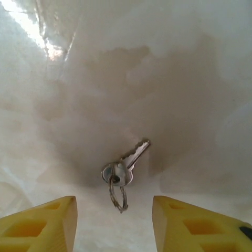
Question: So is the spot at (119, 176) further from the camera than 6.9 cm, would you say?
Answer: Yep

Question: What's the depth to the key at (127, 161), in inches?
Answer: 3.5 in or so.

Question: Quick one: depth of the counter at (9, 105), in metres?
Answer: Depth: 0.072 m.

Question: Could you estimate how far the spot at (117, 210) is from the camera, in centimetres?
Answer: Roughly 11.1 cm.

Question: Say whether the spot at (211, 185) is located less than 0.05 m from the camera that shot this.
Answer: Nope

